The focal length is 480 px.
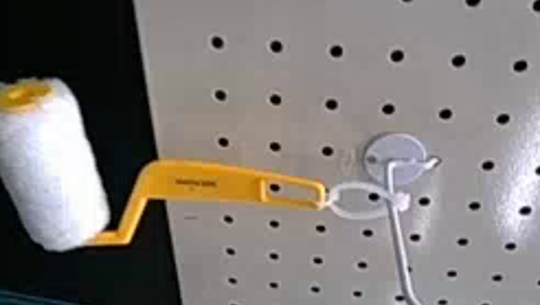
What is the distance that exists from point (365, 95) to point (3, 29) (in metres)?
0.20

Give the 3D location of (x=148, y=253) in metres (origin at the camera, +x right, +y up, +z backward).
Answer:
(-0.089, -0.075, -0.356)

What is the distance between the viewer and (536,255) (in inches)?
10.98

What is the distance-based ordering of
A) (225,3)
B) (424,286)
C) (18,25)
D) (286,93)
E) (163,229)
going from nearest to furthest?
(225,3) < (286,93) < (18,25) < (424,286) < (163,229)

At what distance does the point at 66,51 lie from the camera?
269mm

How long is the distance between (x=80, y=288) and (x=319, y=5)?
0.32 m

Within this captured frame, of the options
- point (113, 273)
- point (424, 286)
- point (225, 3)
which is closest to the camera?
point (225, 3)

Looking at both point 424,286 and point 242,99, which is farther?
point 424,286

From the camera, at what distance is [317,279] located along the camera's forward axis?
319 mm

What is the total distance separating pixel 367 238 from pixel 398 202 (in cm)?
7.4

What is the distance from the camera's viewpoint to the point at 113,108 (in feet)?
0.93

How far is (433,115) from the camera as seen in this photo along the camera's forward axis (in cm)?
23.7

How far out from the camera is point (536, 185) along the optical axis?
0.822 feet

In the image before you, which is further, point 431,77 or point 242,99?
point 242,99

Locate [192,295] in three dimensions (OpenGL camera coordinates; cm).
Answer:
(-5.6, -10.4, -34.9)

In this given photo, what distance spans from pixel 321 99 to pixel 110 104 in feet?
0.41

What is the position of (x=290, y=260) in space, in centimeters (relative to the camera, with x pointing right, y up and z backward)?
(1.4, -7.1, -31.2)

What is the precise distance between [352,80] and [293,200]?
0.218ft

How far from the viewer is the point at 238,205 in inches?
11.49

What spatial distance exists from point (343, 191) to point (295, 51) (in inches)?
3.51

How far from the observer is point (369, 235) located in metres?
0.29

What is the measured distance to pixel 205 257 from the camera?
0.32 m
